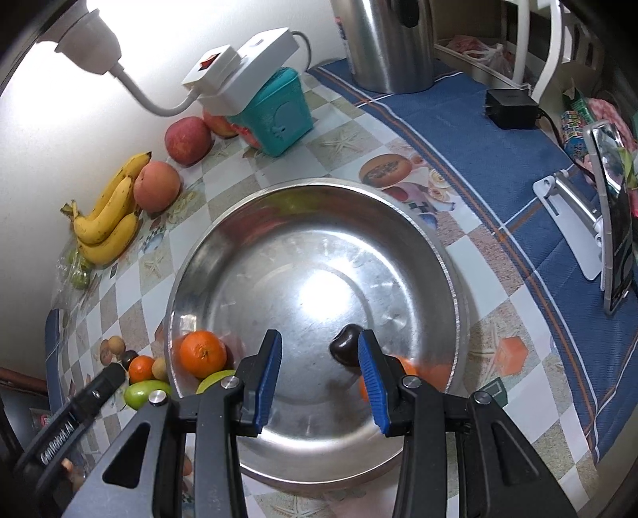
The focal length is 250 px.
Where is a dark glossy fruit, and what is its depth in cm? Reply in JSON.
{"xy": [345, 348], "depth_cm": 15.1}
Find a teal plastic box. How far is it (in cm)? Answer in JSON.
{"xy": [281, 116], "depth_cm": 21.3}
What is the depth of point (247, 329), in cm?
19.9
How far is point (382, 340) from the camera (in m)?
0.166
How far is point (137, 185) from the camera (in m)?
0.250
